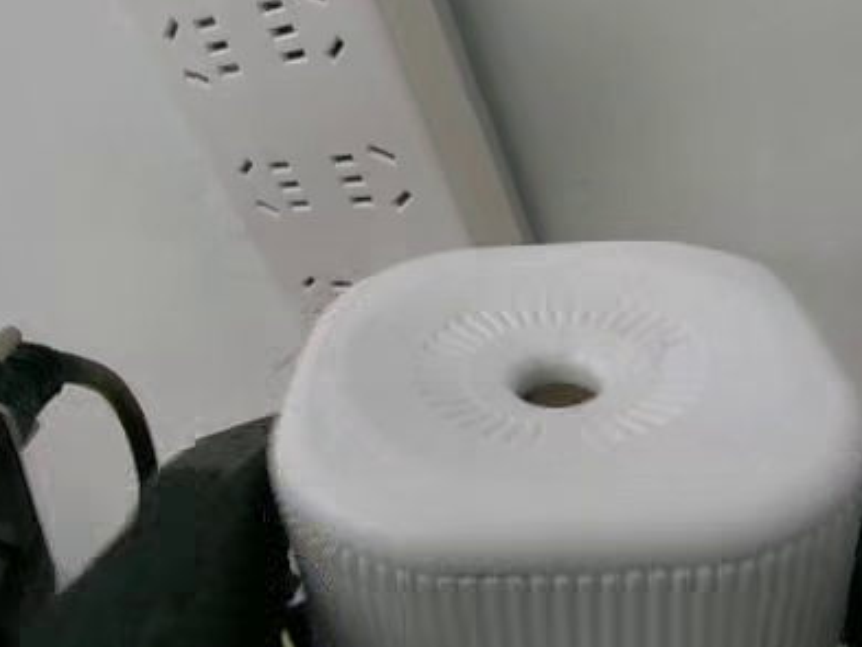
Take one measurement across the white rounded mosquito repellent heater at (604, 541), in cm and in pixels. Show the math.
Actual size ≈ 4.8 cm
Edge pixels: (292, 541), (854, 541)
Size in the image = 854 - 292 = 562 px
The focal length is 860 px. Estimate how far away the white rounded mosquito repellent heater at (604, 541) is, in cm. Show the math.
Depth = focal length * actual size / size in the image = 860 * 4.8 / 562 = 7.3 cm
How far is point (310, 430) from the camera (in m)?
0.078
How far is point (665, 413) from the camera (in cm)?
7.8
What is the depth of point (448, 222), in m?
0.217
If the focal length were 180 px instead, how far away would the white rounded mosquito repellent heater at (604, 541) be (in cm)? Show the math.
Depth = focal length * actual size / size in the image = 180 * 4.8 / 562 = 1.5 cm
